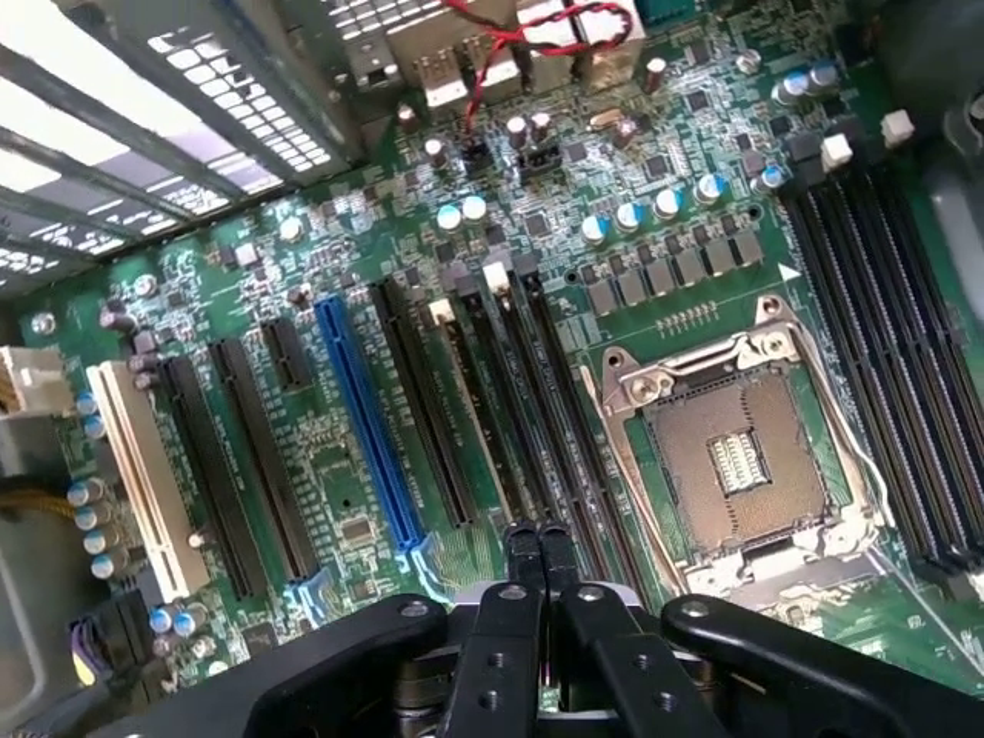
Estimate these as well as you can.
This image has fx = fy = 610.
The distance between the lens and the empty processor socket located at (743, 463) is 207 mm.
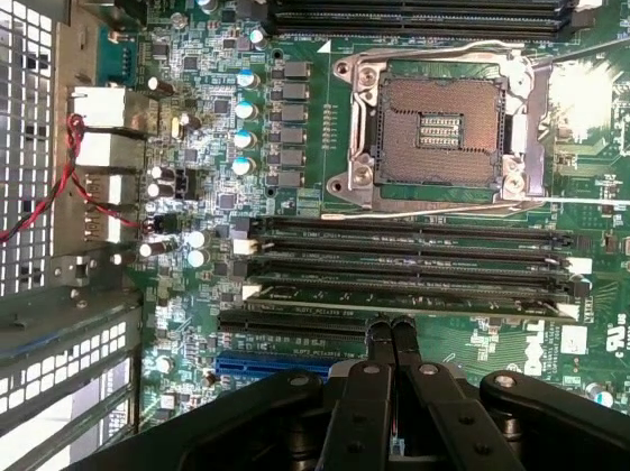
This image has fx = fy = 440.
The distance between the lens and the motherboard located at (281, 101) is 212 mm.
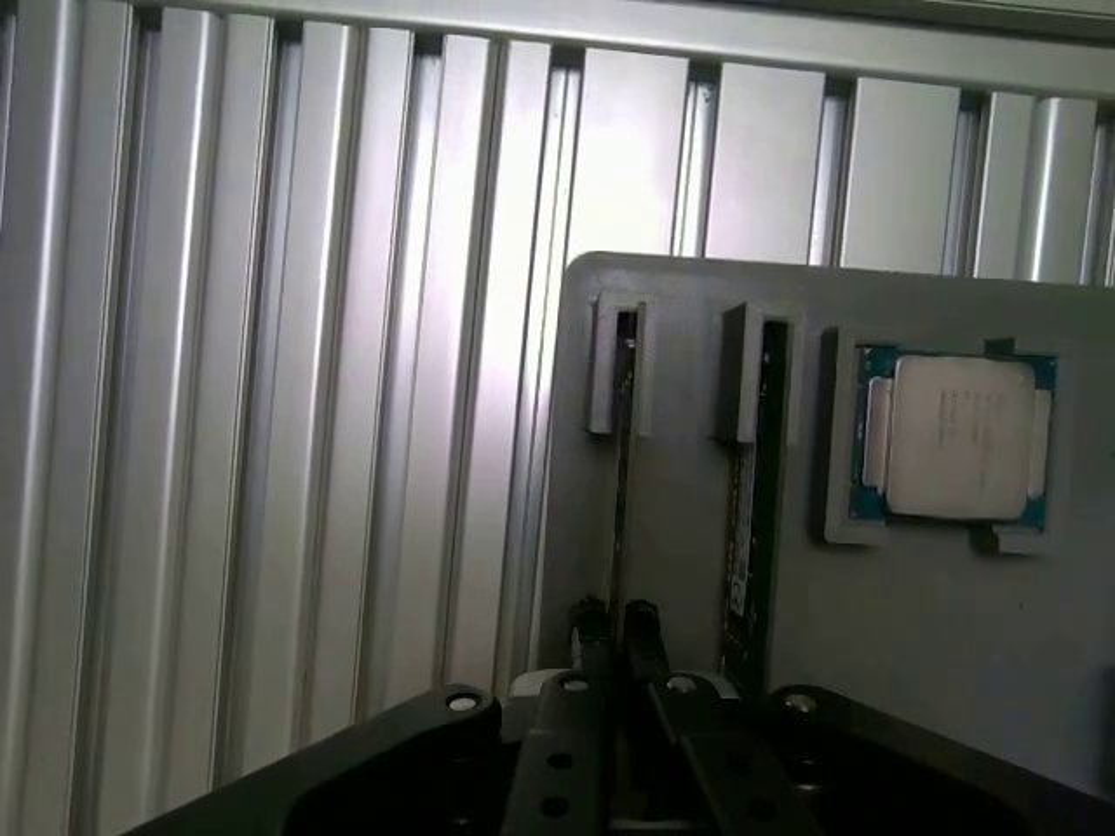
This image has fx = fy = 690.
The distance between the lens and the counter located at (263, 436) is 197 mm.
